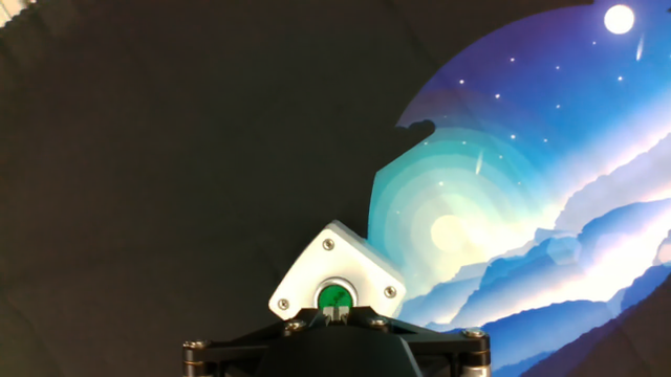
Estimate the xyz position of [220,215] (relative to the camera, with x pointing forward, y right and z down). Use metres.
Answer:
(0.402, -0.101, 0.017)

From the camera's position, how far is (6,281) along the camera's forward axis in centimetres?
41.9

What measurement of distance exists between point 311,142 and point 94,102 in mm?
191

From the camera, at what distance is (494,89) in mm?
381

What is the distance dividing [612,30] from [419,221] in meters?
0.212

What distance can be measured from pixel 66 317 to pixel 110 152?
0.150m

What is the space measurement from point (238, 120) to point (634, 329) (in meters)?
0.363

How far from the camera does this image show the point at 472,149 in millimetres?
384

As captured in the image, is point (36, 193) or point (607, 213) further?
point (36, 193)

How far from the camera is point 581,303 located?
1.247 ft

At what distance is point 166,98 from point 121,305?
18.2cm

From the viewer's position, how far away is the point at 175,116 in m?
0.402

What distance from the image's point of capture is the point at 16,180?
0.415 meters

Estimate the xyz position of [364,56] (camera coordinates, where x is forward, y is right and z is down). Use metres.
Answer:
(0.388, 0.020, -0.114)

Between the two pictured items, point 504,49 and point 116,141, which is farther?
point 116,141

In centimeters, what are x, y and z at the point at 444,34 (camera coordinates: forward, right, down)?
(38.3, 8.4, -13.0)

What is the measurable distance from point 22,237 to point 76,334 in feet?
0.320

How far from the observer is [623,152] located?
37.4 centimetres

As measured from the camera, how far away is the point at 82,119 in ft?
1.342

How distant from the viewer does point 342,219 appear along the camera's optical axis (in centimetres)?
39.4

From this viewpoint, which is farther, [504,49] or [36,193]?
[36,193]
